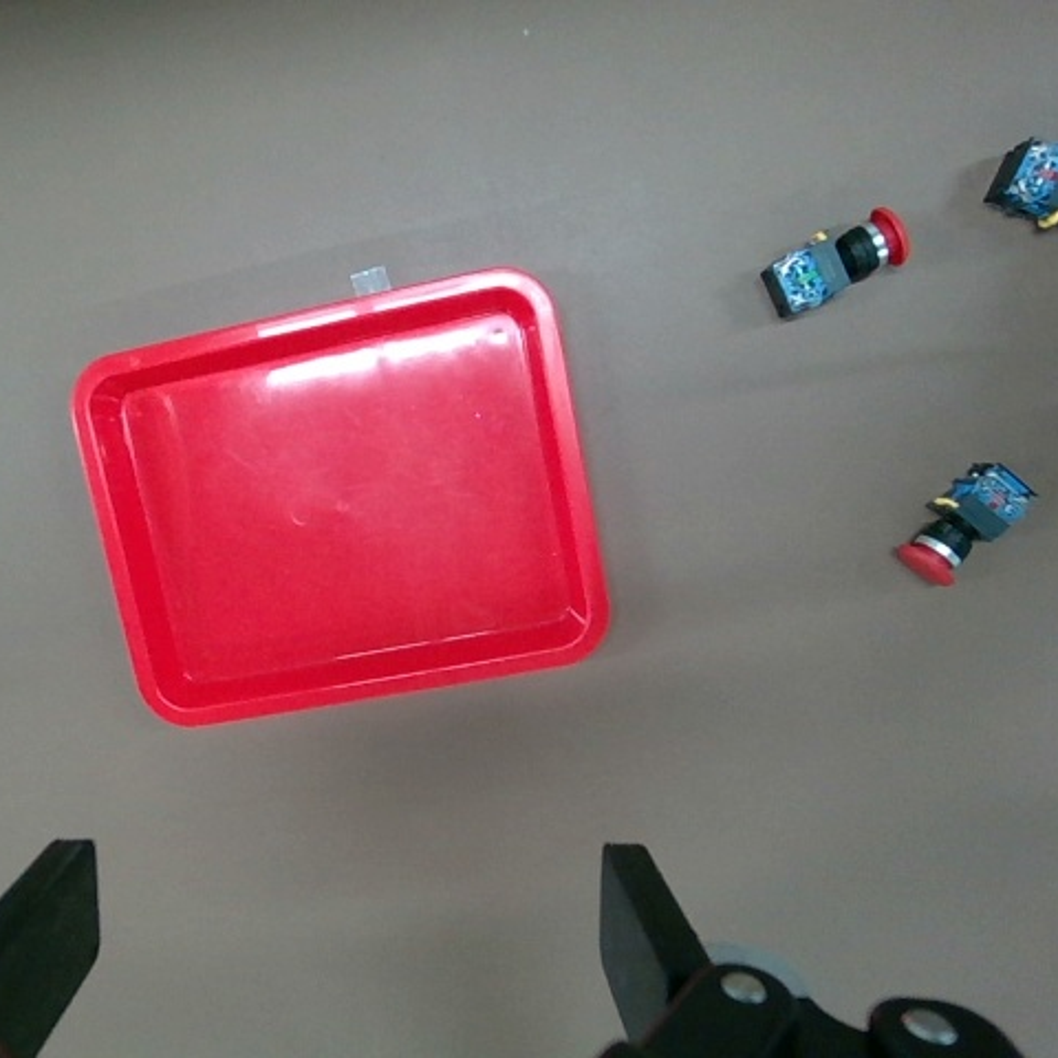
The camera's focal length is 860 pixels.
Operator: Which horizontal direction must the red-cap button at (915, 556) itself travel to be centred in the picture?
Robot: left
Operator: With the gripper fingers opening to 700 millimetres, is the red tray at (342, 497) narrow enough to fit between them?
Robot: yes
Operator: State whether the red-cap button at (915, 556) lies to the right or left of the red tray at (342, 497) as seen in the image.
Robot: right
